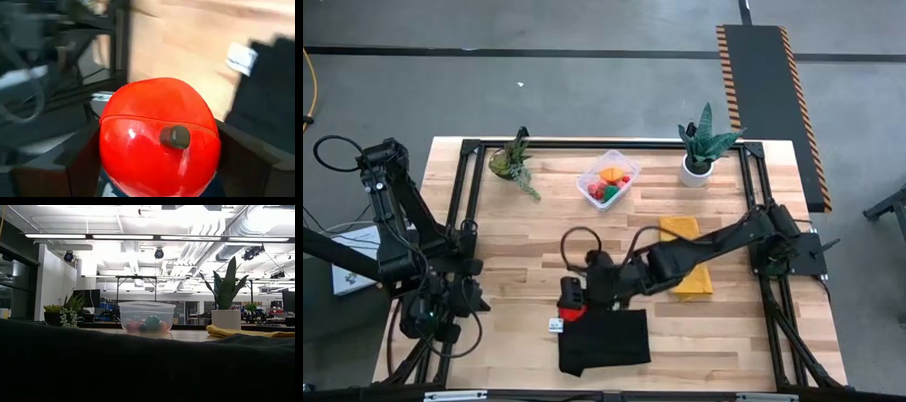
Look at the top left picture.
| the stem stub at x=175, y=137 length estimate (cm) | 1 |
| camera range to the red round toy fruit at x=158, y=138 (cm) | 7 |
